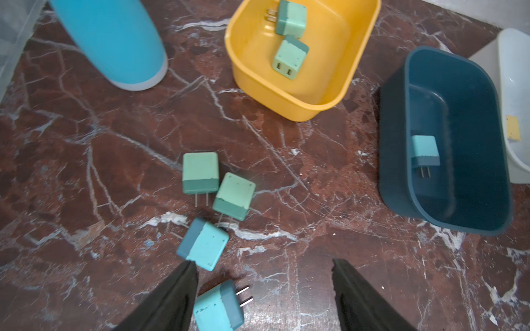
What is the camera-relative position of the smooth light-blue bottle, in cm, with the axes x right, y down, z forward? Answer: (-14.6, -12.1, 17.8)
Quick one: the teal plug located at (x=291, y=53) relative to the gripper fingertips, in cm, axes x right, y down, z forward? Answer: (4.1, -20.3, 17.7)
